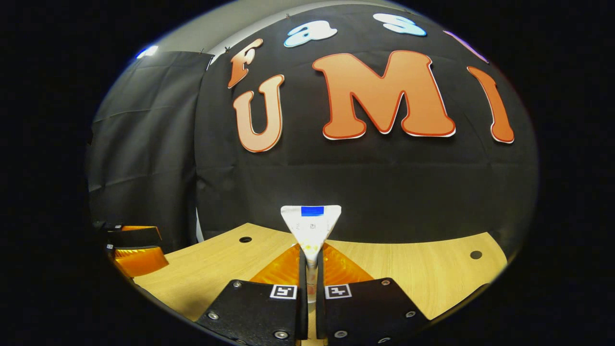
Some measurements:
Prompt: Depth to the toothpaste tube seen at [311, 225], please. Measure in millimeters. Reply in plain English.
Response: From the viewpoint of this photo, the toothpaste tube seen at [311, 225] is 131 mm away.

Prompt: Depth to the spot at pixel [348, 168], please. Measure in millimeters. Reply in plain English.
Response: From the viewpoint of this photo, the spot at pixel [348, 168] is 376 mm away.

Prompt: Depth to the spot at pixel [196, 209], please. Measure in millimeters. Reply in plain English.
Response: From the viewpoint of this photo, the spot at pixel [196, 209] is 605 mm away.

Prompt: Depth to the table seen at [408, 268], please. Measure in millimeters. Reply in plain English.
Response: From the viewpoint of this photo, the table seen at [408, 268] is 261 mm away.

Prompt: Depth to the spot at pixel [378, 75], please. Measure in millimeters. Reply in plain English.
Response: From the viewpoint of this photo, the spot at pixel [378, 75] is 256 mm away.

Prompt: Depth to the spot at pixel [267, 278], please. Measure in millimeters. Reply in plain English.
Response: From the viewpoint of this photo, the spot at pixel [267, 278] is 76 mm away.

